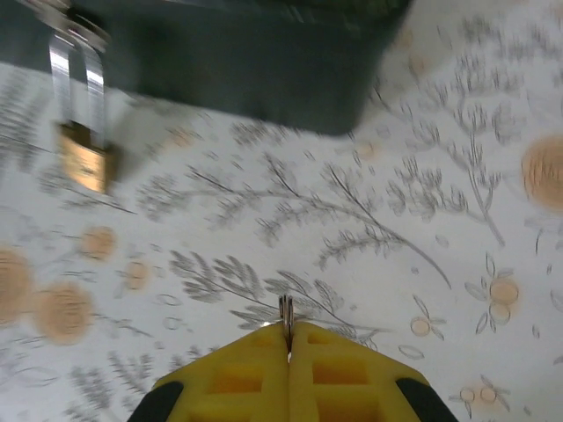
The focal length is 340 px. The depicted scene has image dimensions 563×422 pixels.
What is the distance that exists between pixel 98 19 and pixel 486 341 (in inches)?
8.23

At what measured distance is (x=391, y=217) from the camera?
0.169 metres

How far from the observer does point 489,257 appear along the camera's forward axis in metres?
0.162

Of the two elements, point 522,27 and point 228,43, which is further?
point 522,27

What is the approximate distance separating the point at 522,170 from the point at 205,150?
0.161m

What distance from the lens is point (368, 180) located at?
0.567 feet

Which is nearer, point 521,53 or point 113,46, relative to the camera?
point 113,46

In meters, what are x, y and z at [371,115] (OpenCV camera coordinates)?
(0.046, -0.050, 0.179)

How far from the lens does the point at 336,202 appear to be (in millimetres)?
172

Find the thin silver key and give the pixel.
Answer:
(286, 309)

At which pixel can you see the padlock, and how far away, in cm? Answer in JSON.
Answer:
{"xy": [85, 156], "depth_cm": 16.1}

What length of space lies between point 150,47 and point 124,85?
59mm

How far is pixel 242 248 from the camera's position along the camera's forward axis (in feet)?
0.561

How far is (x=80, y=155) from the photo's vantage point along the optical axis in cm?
16.2

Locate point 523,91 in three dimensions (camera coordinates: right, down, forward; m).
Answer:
(0.124, -0.062, 0.176)

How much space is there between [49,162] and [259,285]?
13.4cm

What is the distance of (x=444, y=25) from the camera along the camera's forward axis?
0.185m

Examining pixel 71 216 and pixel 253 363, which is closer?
pixel 253 363

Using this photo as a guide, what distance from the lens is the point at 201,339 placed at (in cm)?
16.4
